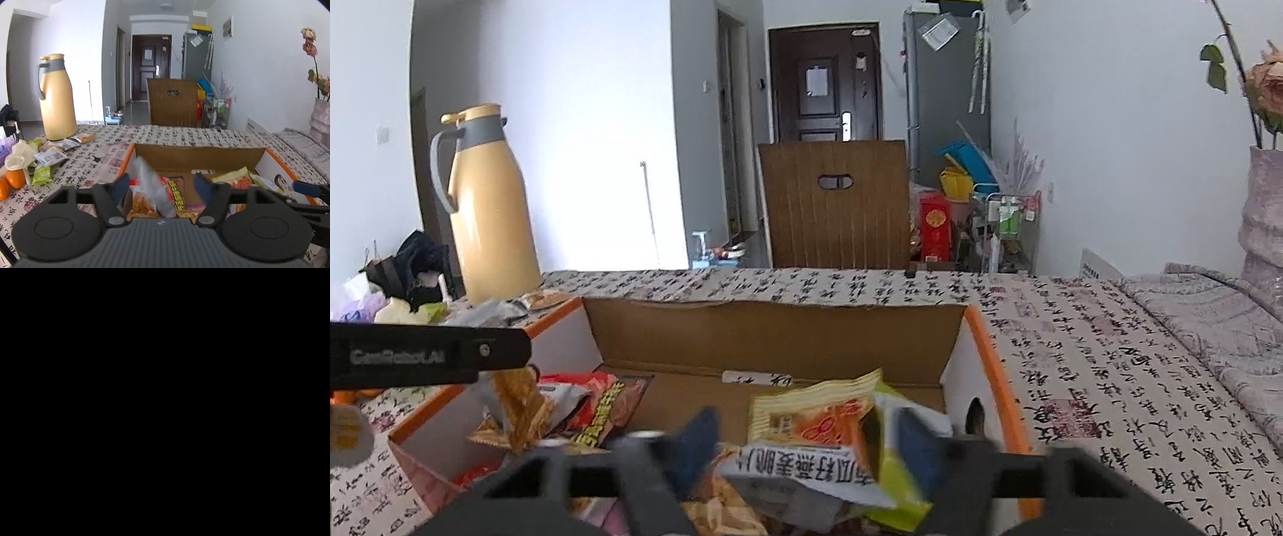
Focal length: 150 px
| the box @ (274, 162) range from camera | 0.28 metres |
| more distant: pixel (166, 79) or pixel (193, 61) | Pixel (193, 61) |
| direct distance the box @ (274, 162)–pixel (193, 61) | 2.83 metres |
